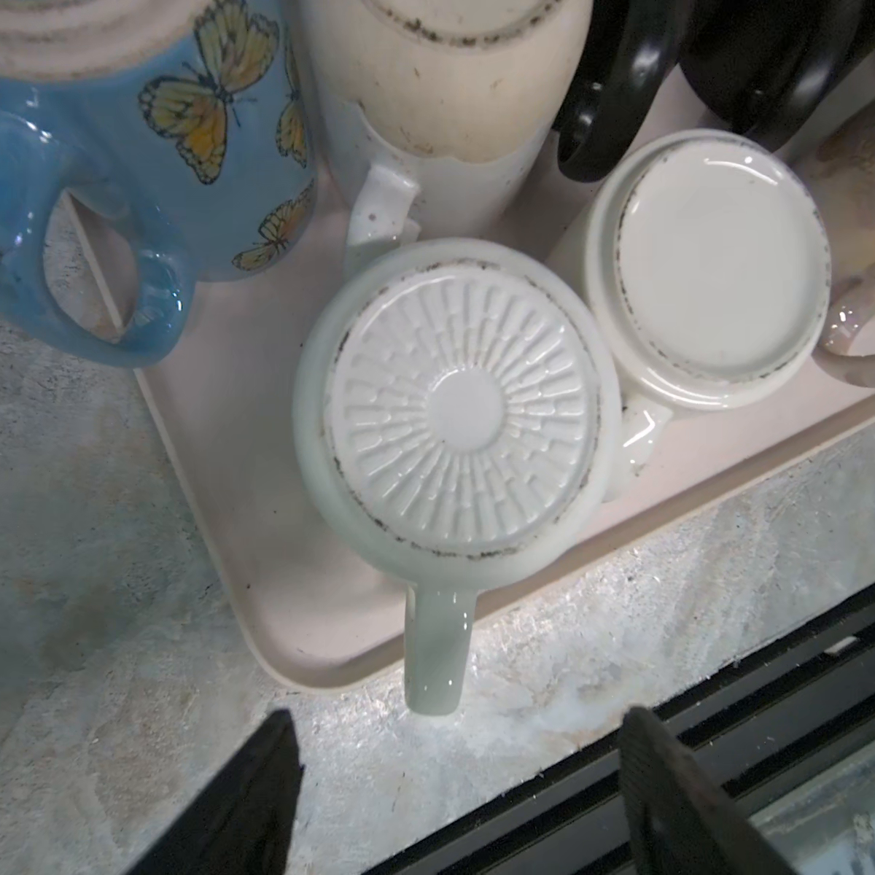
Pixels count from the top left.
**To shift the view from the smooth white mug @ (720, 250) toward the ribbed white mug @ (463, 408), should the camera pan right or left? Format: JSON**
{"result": "left"}

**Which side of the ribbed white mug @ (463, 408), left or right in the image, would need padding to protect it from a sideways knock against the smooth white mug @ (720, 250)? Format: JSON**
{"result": "right"}

